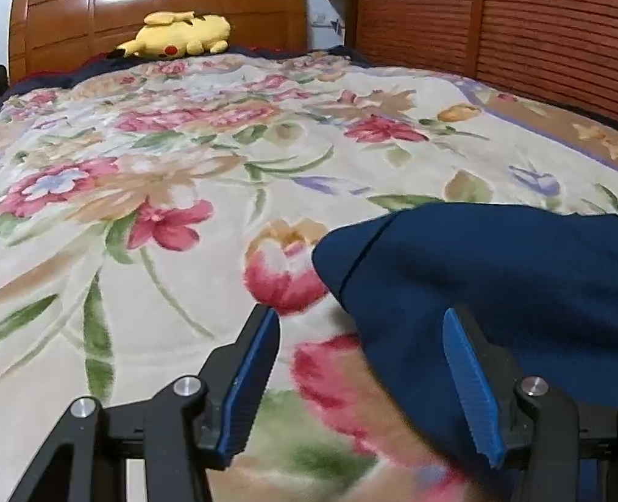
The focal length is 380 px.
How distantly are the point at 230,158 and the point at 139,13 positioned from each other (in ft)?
4.391

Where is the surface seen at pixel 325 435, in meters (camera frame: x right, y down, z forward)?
(0.005, 0.094, 0.175)

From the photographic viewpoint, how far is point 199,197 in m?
0.400

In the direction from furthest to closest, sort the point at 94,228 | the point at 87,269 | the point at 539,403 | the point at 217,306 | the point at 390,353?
1. the point at 94,228
2. the point at 87,269
3. the point at 217,306
4. the point at 390,353
5. the point at 539,403

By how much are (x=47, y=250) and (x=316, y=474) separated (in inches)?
12.79

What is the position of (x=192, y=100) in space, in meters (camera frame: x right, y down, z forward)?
(-0.311, -0.375, 0.879)

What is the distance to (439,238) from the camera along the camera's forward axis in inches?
7.22

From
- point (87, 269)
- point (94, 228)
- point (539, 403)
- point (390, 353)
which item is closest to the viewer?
point (539, 403)

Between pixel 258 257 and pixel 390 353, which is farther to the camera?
pixel 258 257

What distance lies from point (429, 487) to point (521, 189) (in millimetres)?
371

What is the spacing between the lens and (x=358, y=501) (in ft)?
0.467

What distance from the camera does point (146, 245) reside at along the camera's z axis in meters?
0.324

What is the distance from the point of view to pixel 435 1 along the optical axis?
972 mm

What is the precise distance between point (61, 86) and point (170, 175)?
1.124 metres

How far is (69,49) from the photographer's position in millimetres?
1188

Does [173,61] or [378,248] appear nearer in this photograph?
[378,248]

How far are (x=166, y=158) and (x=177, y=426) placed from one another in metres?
0.505

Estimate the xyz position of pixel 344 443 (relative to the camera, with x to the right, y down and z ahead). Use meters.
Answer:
(0.014, 0.097, 0.170)

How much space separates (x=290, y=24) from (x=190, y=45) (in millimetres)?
578

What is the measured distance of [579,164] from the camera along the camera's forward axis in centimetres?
44.8

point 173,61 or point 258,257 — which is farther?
point 173,61

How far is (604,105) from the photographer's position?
60.4 centimetres

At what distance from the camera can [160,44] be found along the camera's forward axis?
1.194 m
